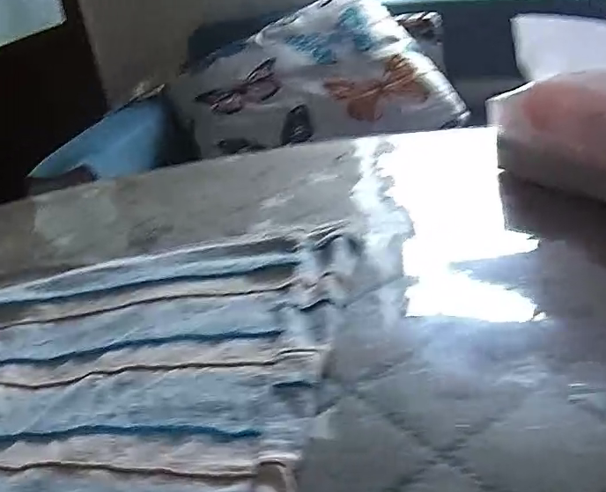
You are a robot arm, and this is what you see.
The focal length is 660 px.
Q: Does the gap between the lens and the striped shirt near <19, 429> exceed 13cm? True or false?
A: true
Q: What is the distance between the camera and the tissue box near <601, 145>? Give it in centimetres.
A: That's 36.8cm.
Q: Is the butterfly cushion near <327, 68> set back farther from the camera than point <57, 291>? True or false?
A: true
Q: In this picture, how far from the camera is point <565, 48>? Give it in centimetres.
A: Approximately 41.1cm.
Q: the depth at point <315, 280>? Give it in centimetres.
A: Depth: 33.8cm.
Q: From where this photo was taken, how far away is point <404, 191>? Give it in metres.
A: Looks like 0.447m.
